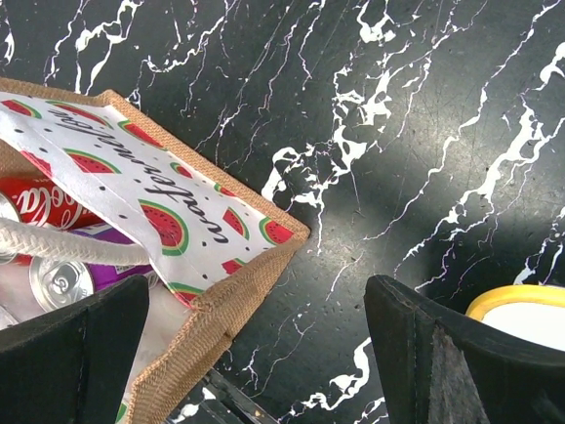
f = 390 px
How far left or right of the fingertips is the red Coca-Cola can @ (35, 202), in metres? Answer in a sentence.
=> The side-to-side move that centers the gripper on the red Coca-Cola can @ (35, 202) is 0.157 m left.
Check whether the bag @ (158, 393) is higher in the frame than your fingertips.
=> No.
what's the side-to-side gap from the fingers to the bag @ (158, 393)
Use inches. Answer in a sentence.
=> Measured sideways from the fingers, the position of the bag @ (158, 393) is 2.5 in left.
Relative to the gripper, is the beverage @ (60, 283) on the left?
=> yes
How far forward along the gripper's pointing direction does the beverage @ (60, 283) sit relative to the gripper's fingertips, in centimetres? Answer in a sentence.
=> Along the tool axis, the beverage @ (60, 283) sits beyond the tool tip by 5.8 cm.
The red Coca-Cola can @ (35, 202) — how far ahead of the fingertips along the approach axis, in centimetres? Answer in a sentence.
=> For the fingertips to be even with the red Coca-Cola can @ (35, 202), the arm must advance 10.6 cm.
